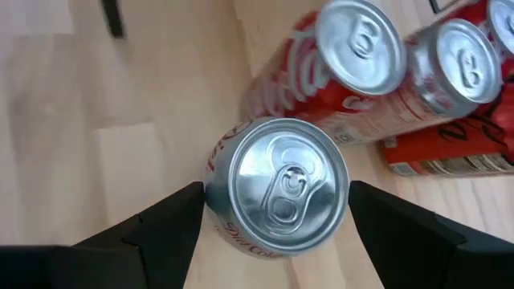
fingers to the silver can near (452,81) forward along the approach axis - 6.0 centimetres
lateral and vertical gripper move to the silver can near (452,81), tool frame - Right: 10.6 centimetres / up: 3.8 centimetres
